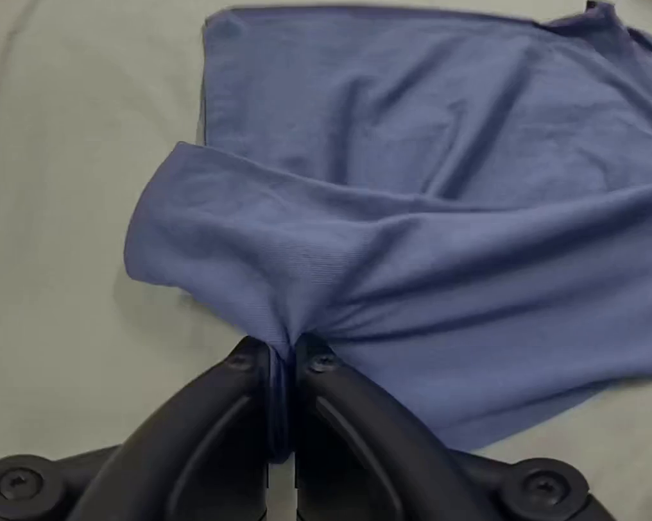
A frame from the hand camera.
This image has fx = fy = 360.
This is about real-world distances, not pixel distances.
Operator: I'd like to know the distance between the spot at (509,277) and the spot at (458,203). Tell me briefly.
Robot: About 0.047 metres, straight-line.
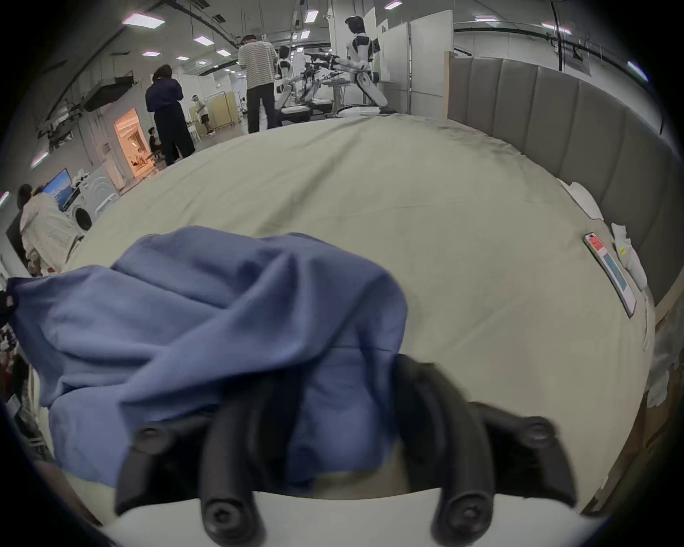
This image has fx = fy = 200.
Operator: I'd like to know the distance between the spot at (366,263) and the spot at (231,121). Tell me briefly.
Robot: About 8.016 metres, straight-line.
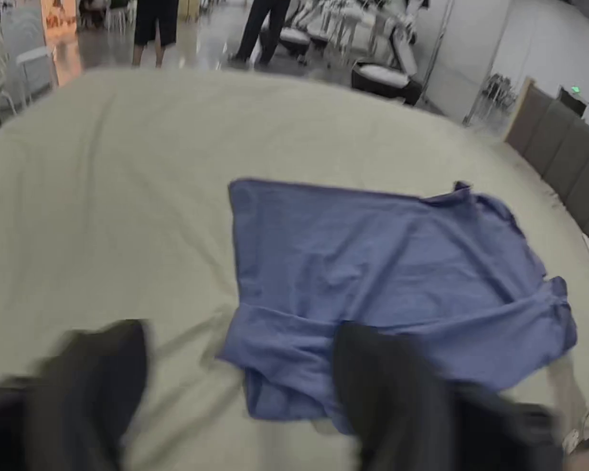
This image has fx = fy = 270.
Operator: I'd like to know the distance between the spot at (267,201) and the spot at (375,42). Tell me briefly.
Robot: About 5.428 metres, straight-line.
